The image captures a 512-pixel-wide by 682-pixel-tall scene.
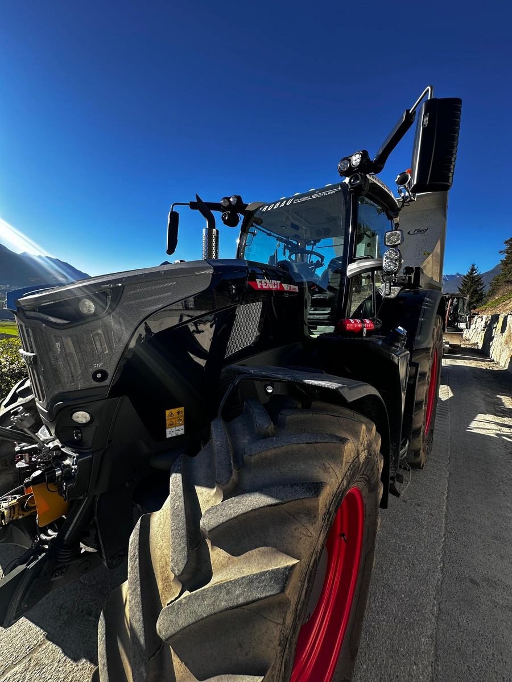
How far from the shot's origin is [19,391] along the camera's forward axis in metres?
2.08

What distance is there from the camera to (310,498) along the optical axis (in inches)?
39.4

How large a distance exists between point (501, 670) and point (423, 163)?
2331mm

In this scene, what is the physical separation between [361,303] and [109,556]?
226 centimetres

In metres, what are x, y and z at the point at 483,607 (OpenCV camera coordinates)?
(1.20, 1.40, 1.77)

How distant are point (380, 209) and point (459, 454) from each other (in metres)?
2.75

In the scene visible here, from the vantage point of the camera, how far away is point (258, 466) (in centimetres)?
110

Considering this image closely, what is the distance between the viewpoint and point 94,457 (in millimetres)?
1304

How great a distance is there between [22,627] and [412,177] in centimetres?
286

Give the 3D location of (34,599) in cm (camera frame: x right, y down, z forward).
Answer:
(-81, 94, 123)

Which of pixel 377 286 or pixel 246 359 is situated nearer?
pixel 246 359

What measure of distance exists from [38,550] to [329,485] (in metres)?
1.21

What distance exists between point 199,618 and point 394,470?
1.73m

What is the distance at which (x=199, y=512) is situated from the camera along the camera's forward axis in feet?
3.44

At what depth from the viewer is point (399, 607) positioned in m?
1.72

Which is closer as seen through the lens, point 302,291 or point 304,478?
point 304,478

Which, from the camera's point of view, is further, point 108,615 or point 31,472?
point 31,472

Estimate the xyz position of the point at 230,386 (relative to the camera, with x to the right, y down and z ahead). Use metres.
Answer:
(-0.10, 0.19, 1.39)

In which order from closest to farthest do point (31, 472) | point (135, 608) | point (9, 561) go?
1. point (135, 608)
2. point (31, 472)
3. point (9, 561)

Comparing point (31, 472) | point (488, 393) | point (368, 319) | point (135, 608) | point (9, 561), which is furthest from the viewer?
point (488, 393)

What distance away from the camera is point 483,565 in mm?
2066

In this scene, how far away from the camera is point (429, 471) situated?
3252mm

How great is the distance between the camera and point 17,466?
142cm
